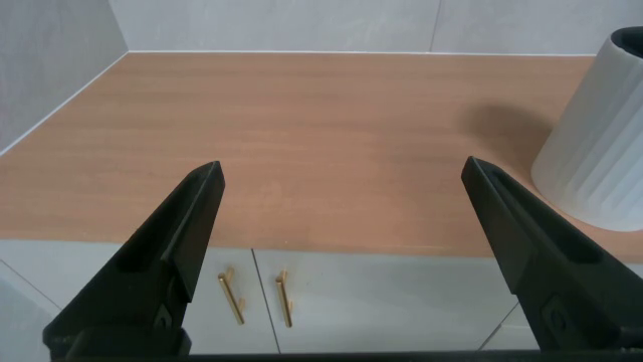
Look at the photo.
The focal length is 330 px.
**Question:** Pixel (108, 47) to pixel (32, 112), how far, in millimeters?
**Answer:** 281 mm

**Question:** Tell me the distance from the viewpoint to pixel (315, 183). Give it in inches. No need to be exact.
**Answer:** 19 in

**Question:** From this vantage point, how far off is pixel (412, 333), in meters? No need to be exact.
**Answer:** 0.60 m

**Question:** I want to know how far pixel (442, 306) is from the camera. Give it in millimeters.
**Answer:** 508 mm

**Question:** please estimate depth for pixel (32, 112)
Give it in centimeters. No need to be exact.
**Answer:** 61 cm

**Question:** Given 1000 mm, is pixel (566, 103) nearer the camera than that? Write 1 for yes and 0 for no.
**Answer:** 1

